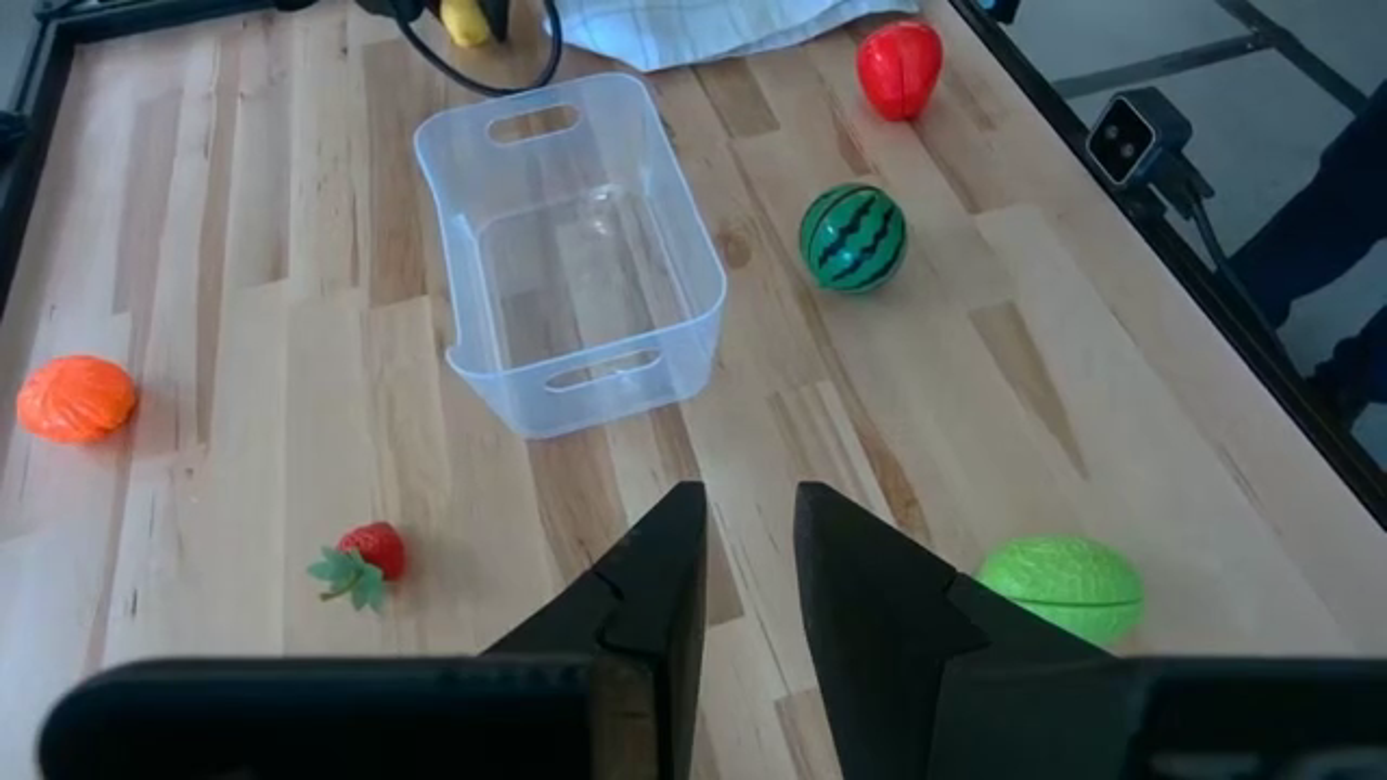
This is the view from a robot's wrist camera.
Which way would a fan aimed from the strawberry seen at (363,564) at the striped watermelon push the air, left or right as seen by the camera? -> Right
To list the striped watermelon after the strawberry seen at (363,564) when naming things across the image from one edge to the other, which edge, left or right, do you begin at? -> Left
